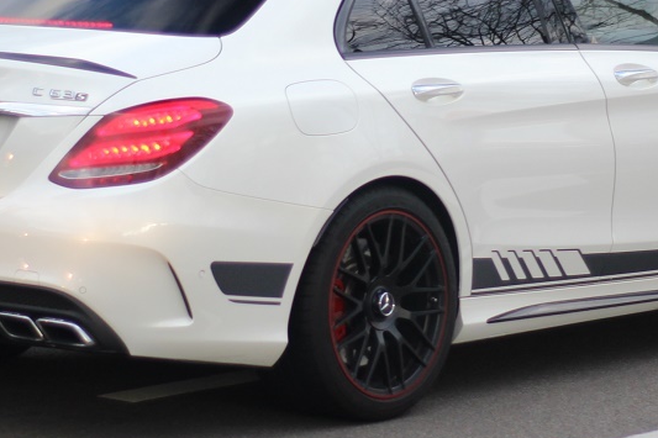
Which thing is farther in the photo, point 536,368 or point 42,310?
point 536,368

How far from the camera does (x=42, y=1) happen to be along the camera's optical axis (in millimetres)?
6532

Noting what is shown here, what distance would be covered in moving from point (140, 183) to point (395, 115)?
0.89 m

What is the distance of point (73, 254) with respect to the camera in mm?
5654

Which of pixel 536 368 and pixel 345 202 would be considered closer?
pixel 345 202

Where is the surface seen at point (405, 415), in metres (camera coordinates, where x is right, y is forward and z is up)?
(0.23, 6.44, -0.59)

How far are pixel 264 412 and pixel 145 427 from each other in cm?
39

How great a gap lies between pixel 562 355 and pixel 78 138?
93.9 inches

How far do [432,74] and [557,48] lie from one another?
64cm

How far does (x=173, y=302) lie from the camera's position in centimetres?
575

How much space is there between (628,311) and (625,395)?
378mm

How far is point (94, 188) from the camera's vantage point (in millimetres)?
5703

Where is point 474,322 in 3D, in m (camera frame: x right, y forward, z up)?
(0.44, 6.52, -0.31)

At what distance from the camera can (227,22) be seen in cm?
613

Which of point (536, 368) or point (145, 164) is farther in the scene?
point (536, 368)

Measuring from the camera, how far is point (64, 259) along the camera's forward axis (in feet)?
18.6

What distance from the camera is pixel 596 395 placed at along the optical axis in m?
6.80

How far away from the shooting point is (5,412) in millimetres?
6498

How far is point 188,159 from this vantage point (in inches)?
226

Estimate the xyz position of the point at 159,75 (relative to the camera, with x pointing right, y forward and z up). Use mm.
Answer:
(-461, 5844, 390)

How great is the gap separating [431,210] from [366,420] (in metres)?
0.65
